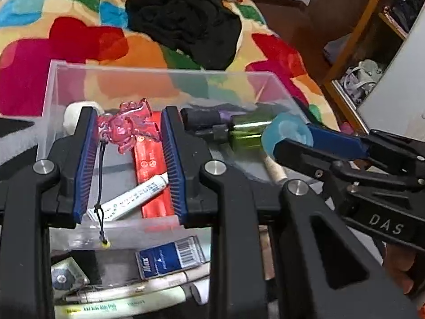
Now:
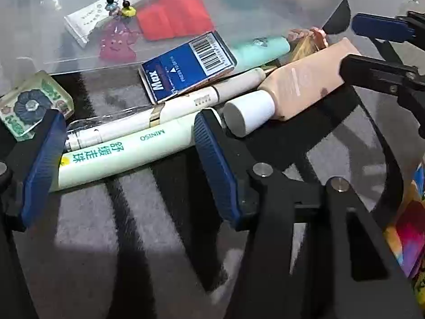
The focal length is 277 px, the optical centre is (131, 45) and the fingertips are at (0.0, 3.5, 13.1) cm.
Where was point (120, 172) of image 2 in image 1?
[112, 318]
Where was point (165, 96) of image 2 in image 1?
[150, 276]
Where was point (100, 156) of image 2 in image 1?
[100, 309]
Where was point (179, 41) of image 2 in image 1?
[168, 237]
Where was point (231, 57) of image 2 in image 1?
[202, 256]
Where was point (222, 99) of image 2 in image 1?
[189, 279]
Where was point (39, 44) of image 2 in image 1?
[67, 231]
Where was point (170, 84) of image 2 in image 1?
[156, 269]
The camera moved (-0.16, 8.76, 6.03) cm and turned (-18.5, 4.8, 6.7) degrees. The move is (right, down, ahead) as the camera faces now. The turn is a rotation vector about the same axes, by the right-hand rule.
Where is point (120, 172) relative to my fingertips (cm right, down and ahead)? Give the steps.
Same point in image 1: (112, 318)
Lens distortion: too large to triangulate
Depth by eye ≈ 11.4 cm
Right of the camera ≈ -0.5 cm
Down from the camera ≈ 5.6 cm
From the fingertips = (right, down, depth) − fingertips = (-0.5, 5.6, 11.4) − (0.0, 3.5, 13.1) = (-0.5, 2.1, -1.7) cm
Between the fingers? maybe
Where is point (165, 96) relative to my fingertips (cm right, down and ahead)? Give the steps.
Same point in image 1: (150, 276)
Lens distortion: too large to triangulate
Depth by eye ≈ 14.3 cm
Right of the camera = (x − centre x) × depth / focal length = (165 − 131) × 14.3 / 277 = 1.8 cm
Down from the camera = (y − centre y) × depth / focal length = (96 − 45) × 14.3 / 277 = 2.6 cm
From the fingertips = (right, down, depth) − fingertips = (1.8, 2.6, 14.3) − (0.0, 3.5, 13.1) = (1.8, -0.9, 1.2) cm
Between the fingers? maybe
